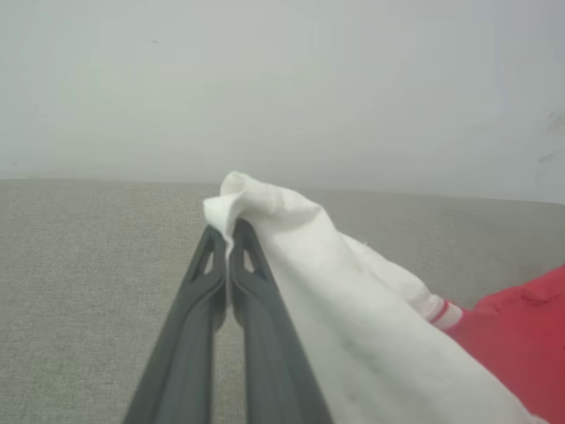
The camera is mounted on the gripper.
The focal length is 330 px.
Compared with the spot at (101, 277), is the spot at (57, 218) farther from the camera? Yes
Give the depth of the spot at (356, 88) relative to the camera. Measure in mm. Leave out the unit. 602
What depth would a depth sensor at the camera report for the pale wall at (246, 77)? Measure in mm. Leave out the unit. 549
Distance of the spot at (487, 272) from the lens? Measure in mm. Leave out the unit. 380
